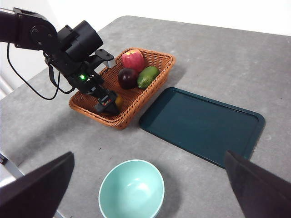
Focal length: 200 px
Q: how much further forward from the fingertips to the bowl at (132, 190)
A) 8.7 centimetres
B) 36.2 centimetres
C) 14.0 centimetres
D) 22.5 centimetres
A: D
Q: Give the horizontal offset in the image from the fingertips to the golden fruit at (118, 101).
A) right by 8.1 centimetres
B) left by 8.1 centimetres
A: B
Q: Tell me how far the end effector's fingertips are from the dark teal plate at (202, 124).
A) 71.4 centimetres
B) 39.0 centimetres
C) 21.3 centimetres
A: B
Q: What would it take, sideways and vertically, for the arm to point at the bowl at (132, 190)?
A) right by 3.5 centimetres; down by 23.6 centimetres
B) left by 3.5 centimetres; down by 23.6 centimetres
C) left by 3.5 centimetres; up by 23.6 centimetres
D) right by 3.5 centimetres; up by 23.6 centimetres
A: B
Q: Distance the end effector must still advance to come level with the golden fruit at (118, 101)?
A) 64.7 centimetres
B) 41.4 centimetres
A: B
